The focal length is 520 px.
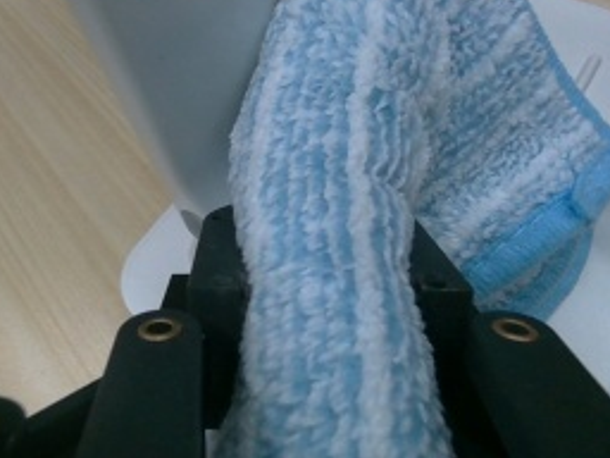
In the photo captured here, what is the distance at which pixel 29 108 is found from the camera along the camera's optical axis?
0.201 meters

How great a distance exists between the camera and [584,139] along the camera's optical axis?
11.7 centimetres

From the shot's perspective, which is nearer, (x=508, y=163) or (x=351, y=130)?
(x=351, y=130)

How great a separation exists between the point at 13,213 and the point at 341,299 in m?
0.155

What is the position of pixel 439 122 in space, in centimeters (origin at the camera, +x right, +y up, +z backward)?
(2.6, 2.1, -10.4)

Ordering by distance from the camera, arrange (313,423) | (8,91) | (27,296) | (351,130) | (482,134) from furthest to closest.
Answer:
(8,91) > (27,296) > (482,134) > (351,130) > (313,423)

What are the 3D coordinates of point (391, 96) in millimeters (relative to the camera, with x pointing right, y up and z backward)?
(14, 22, -88)

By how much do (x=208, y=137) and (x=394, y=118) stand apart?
3.3 centimetres

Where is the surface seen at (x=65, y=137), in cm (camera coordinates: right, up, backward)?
(-9.3, 3.6, -19.2)

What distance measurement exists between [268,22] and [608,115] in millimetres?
136

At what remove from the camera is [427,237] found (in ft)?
0.298

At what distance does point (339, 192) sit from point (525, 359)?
0.033m

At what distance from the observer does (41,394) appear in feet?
0.479

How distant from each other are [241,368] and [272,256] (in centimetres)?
1.6

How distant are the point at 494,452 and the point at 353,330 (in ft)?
0.072

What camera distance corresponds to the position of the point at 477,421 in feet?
0.229

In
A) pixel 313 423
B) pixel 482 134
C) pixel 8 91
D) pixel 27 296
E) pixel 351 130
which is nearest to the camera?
pixel 313 423

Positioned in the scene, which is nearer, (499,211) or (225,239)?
(225,239)

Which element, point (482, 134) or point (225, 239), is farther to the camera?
point (482, 134)

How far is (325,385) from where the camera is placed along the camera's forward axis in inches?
2.49

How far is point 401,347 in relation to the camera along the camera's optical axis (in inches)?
2.63

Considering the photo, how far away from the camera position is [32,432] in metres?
0.061

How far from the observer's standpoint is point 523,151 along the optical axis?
0.116m
